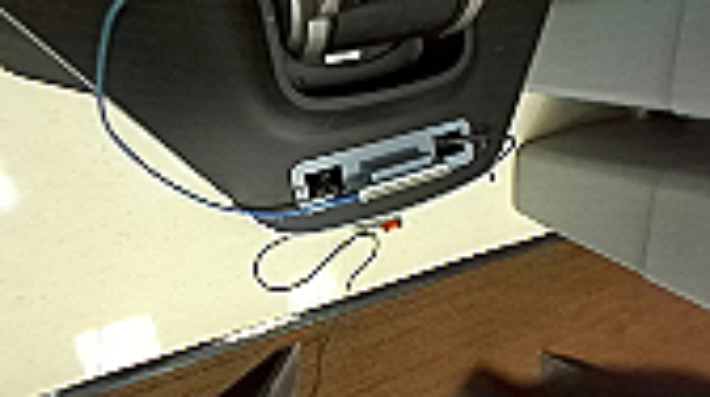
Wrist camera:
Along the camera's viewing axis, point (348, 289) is 882 mm out.
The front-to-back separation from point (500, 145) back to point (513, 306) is 632 mm.
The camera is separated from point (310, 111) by 379 mm.
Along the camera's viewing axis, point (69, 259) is 662 mm out.
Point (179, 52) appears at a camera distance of 338 mm.
